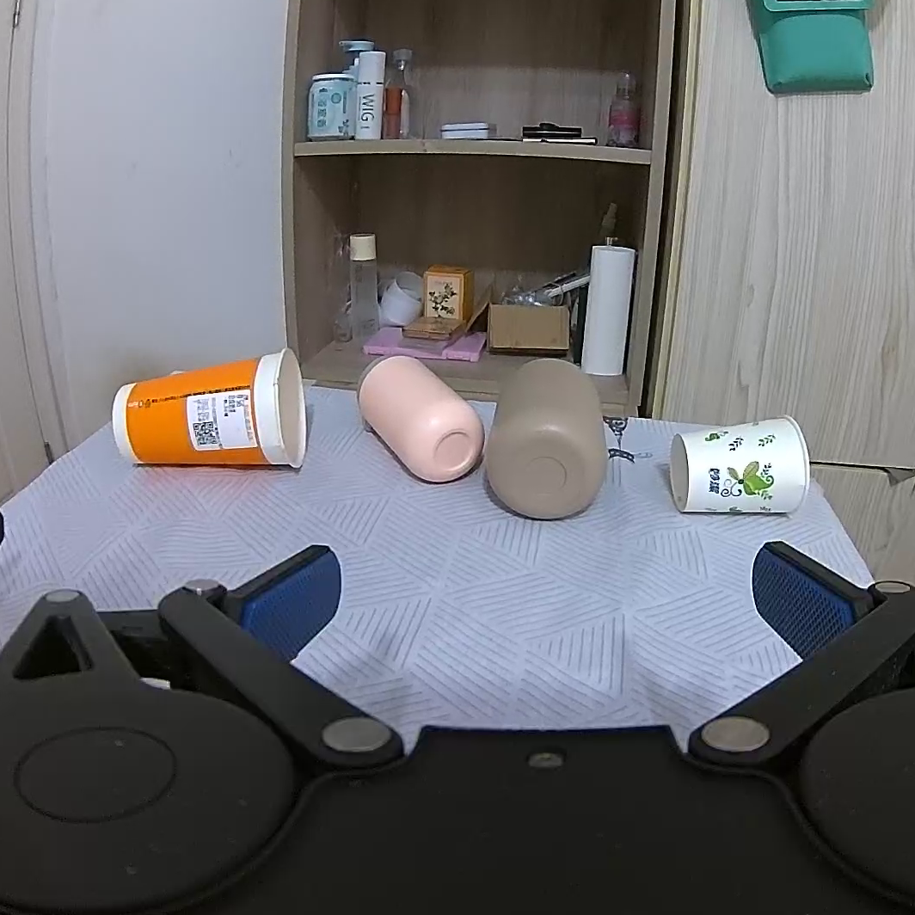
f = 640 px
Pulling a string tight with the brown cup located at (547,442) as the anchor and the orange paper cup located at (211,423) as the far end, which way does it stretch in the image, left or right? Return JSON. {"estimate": "left"}
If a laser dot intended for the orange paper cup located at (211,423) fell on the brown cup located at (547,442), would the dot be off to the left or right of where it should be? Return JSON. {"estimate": "right"}
